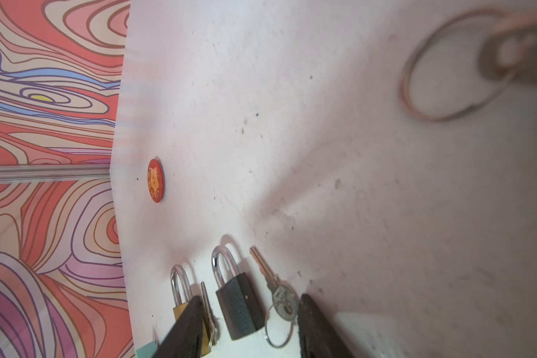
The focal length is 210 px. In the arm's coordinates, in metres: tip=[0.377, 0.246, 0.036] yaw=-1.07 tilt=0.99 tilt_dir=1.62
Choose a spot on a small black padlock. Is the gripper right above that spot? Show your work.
Small black padlock: at (241, 309)
Going straight down, the gripper lands at: (280, 288)
Error right in the picture: about -0.019 m
Error up in the picture: about -0.017 m
Picture right, in the arm's axes = (cos(yaw), sin(yaw)) = (cos(-1.07), sin(-1.07)) = (0.480, -0.877)
Picture up, in the arm's axes = (-sin(yaw), cos(yaw)) = (0.877, 0.480)
Move = error right * picture right + error up * picture up = -0.019 * (0.480, -0.877) + (-0.017) * (0.877, 0.480) = (-0.024, 0.009) m
Goal = tip + move = (0.377, 0.246) + (-0.024, 0.009) = (0.353, 0.255) m
Distance to move = sqrt((-0.024)^2 + 0.009^2) = 0.026 m
Lined up (within 0.02 m)? 0.026 >= 0.02, so no
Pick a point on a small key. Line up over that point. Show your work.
Small key: at (279, 298)
Going straight down, the gripper lands at: (280, 288)
Error right in the picture: about -0.001 m
Error up in the picture: about -0.006 m
Picture right, in the arm's axes = (cos(yaw), sin(yaw)) = (cos(-1.07), sin(-1.07)) = (0.480, -0.877)
Picture up, in the arm's axes = (-sin(yaw), cos(yaw)) = (0.877, 0.480)
Move = error right * picture right + error up * picture up = -0.001 * (0.480, -0.877) + (-0.006) * (0.877, 0.480) = (-0.006, -0.002) m
Goal = tip + move = (0.377, 0.246) + (-0.006, -0.002) = (0.371, 0.244) m
Distance to move = sqrt((-0.006)^2 + (-0.002)^2) = 0.006 m
Lined up before moving (within 0.02 m)? 0.006 < 0.02, so yes
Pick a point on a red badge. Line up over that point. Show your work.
Red badge: at (155, 180)
Going straight down, the gripper lands at: (280, 288)
Error right in the picture: about -0.195 m
Error up in the picture: about 0.042 m
Picture right, in the arm's axes = (cos(yaw), sin(yaw)) = (cos(-1.07), sin(-1.07)) = (0.480, -0.877)
Picture up, in the arm's axes = (-sin(yaw), cos(yaw)) = (0.877, 0.480)
Move = error right * picture right + error up * picture up = -0.195 * (0.480, -0.877) + 0.042 * (0.877, 0.480) = (-0.057, 0.191) m
Goal = tip + move = (0.377, 0.246) + (-0.057, 0.191) = (0.320, 0.437) m
Distance to move = sqrt((-0.057)^2 + 0.191^2) = 0.199 m
Lined up before moving (within 0.02 m)? 0.199 >= 0.02, so no
